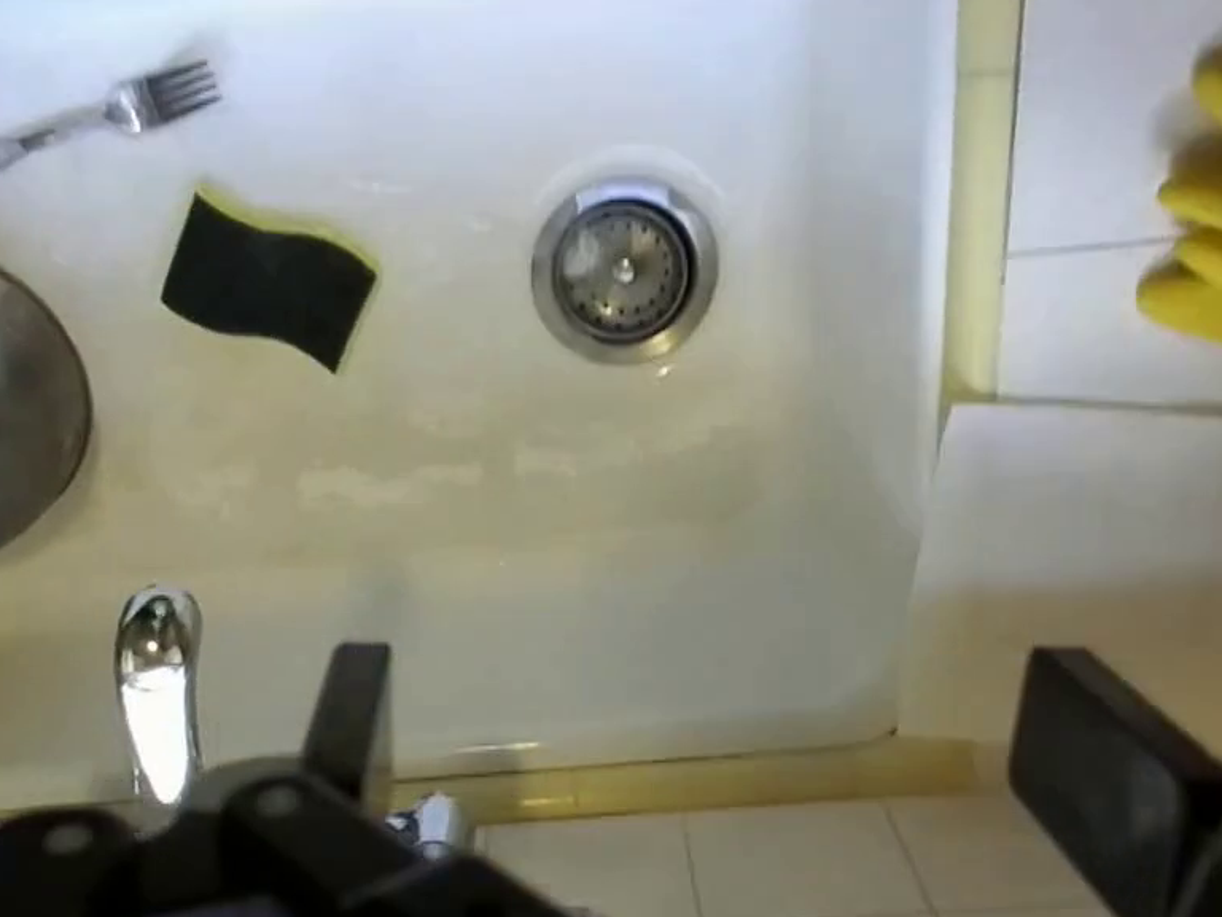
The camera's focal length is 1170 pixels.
<question>From the camera's view, can you rule out the drain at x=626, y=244 being to the right of the sponge?</question>
<answer>no</answer>
<question>Were the drain swapped with the sponge, would the drain move toward the left side of the frame?</question>
<answer>yes</answer>
